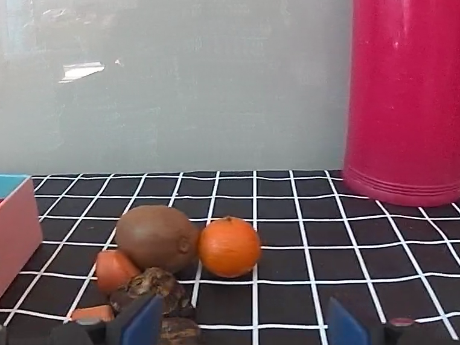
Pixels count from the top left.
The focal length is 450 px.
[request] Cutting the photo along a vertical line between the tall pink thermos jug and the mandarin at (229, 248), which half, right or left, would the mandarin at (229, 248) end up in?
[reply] left
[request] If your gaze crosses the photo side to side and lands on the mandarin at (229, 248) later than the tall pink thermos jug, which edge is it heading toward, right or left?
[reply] left
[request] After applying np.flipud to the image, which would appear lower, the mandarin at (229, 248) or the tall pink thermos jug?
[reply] the tall pink thermos jug
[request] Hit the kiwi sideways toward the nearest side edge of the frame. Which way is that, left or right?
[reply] left
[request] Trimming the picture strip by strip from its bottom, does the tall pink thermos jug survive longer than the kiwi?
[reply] yes
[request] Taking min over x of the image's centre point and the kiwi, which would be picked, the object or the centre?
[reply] the object
